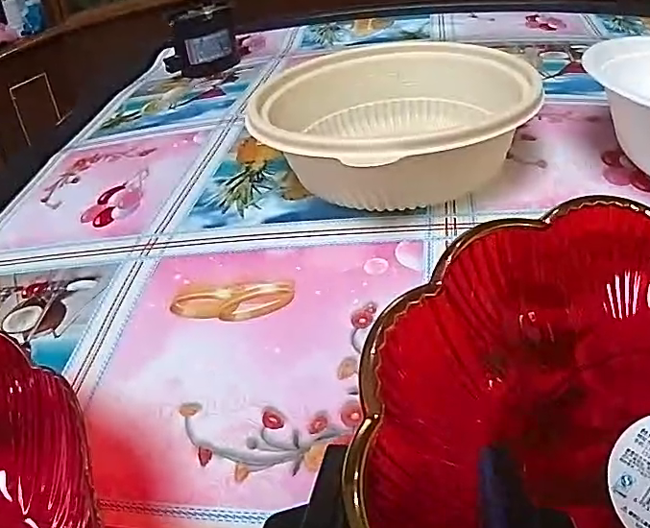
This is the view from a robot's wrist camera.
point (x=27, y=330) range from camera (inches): 10.1
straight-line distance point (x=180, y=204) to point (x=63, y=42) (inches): 48.6
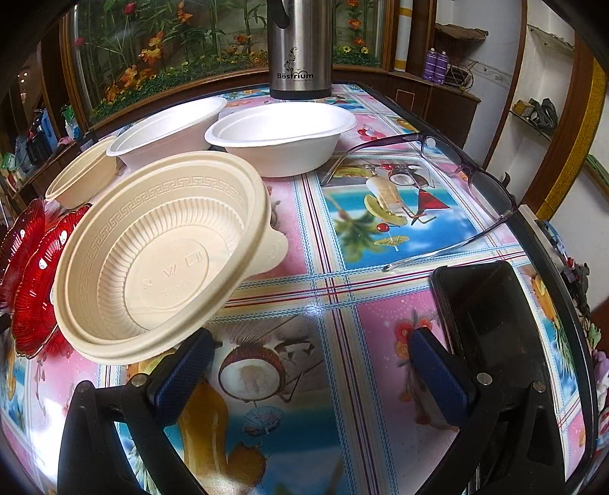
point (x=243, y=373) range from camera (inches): 4.1
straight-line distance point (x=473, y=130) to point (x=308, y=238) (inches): 63.7
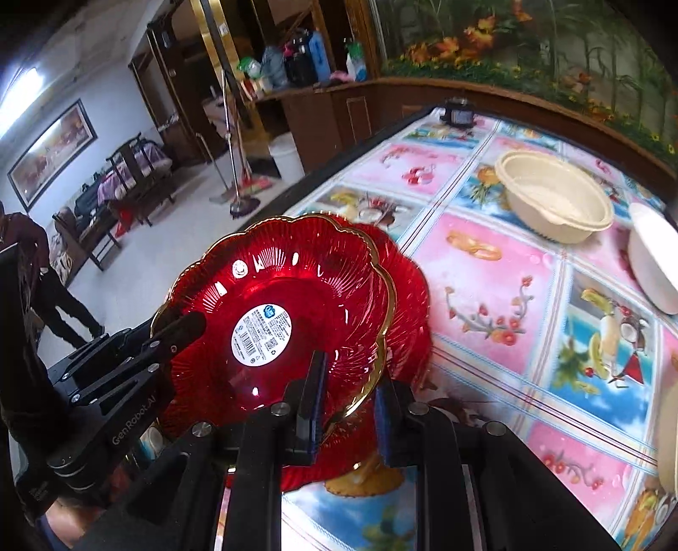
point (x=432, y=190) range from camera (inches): 10.9
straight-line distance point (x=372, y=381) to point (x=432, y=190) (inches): 10.0
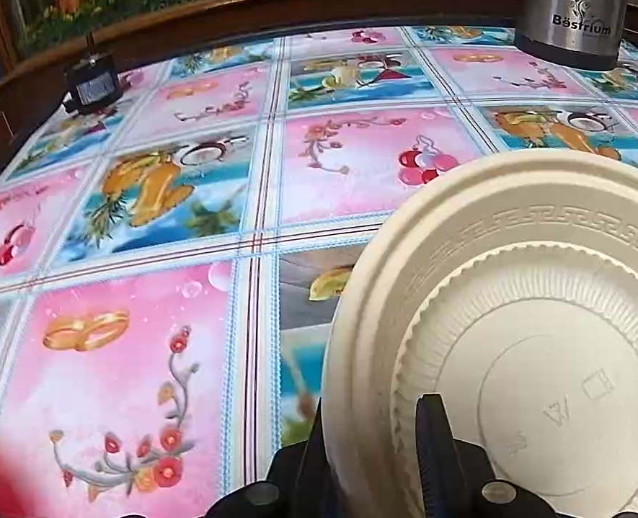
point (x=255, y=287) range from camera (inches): 8.0
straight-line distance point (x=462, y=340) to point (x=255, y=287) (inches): 4.0
